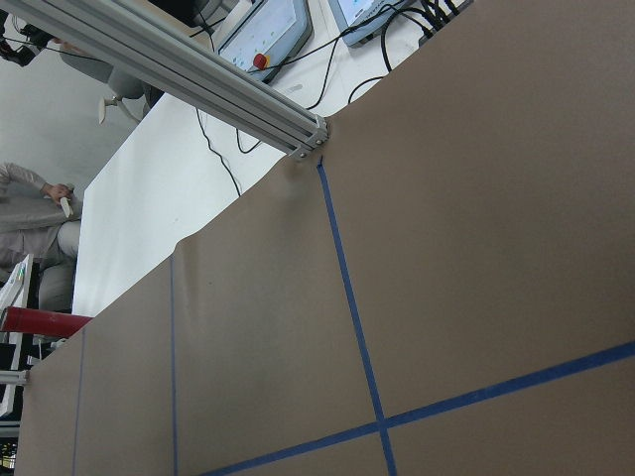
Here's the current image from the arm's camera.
Q: What's the spatial distance between the surface at (473, 275) and the surface at (544, 342)? Reply in plain English.
A: It's about 3 inches.
Q: What depth does the camera see the surface at (18, 374) at? Reply in plain English.
A: That's 50 inches.
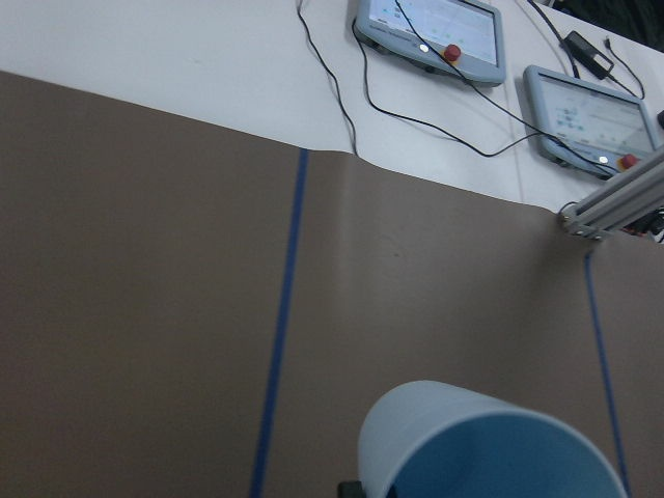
Q: What's the spatial distance between the surface at (646, 85) and the surface at (173, 183)? Reply in plain English.
A: It's about 45 inches.
Q: What depth does the camera see the surface at (478, 80) at? Reply in plain English.
A: That's 34 inches.
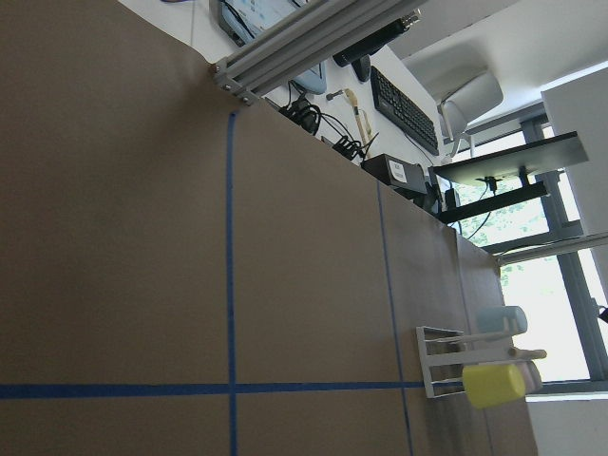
Q: What's the spatial distance between the surface at (174, 441) and the surface at (225, 338)? Reply in plain English.
A: It's about 4 inches.
Q: What depth does the camera see the surface at (317, 43) at? Reply in plain English.
A: That's 20 inches.
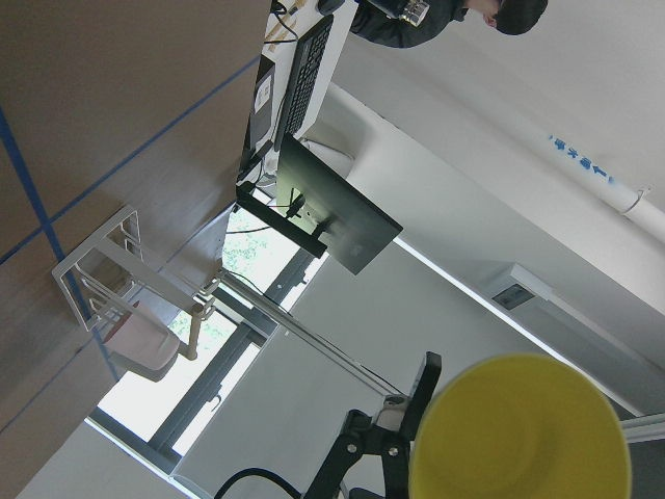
Q: What's the spatial distance between the surface at (503, 117) and the surface at (531, 179)? Reply in plain English.
A: It's about 13 inches.
Q: What depth does the camera see the surface at (151, 124) at? Reply in plain English.
A: That's 23 inches.
